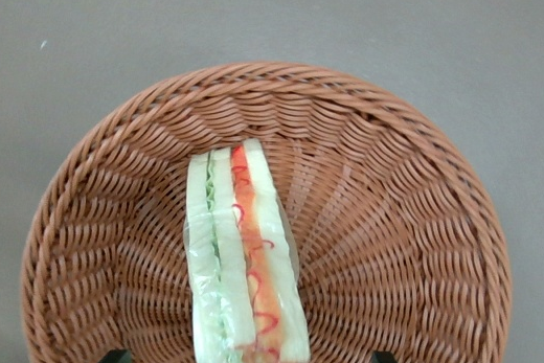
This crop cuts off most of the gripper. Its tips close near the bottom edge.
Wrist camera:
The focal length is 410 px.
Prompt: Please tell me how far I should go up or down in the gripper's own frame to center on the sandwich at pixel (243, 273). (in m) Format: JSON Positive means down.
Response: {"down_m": -0.026}

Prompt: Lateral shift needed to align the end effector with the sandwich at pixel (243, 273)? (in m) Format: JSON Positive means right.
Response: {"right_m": -0.007}

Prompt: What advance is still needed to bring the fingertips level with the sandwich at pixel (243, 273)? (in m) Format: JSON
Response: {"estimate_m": 0.031}

